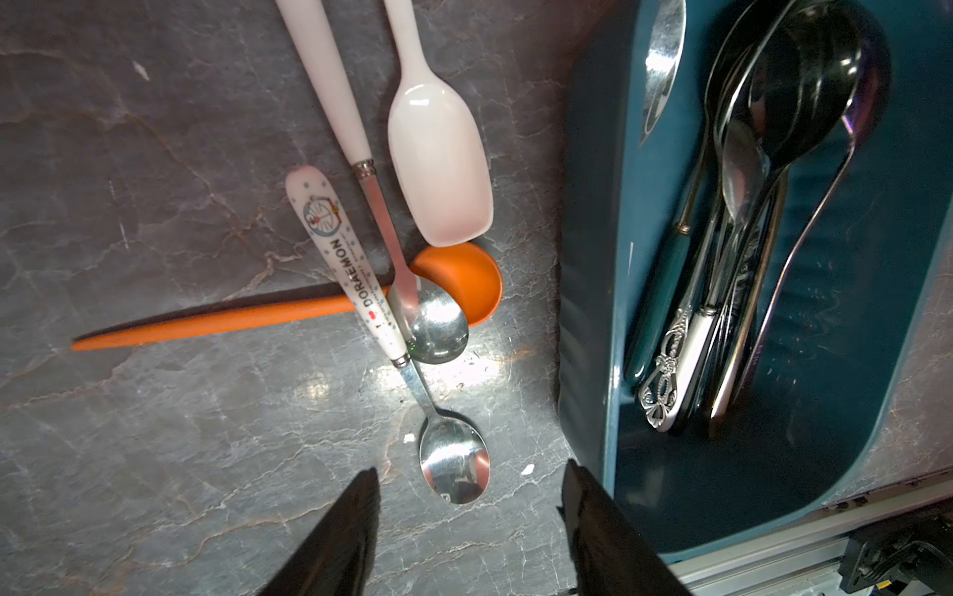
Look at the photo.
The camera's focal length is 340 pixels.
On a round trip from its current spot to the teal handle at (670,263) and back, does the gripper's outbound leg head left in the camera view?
no
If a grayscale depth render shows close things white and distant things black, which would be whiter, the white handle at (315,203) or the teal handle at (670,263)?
the white handle
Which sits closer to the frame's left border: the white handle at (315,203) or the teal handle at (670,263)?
the white handle
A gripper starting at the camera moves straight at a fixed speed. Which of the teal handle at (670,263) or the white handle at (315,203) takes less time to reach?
the white handle
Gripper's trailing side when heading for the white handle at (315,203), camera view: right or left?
right
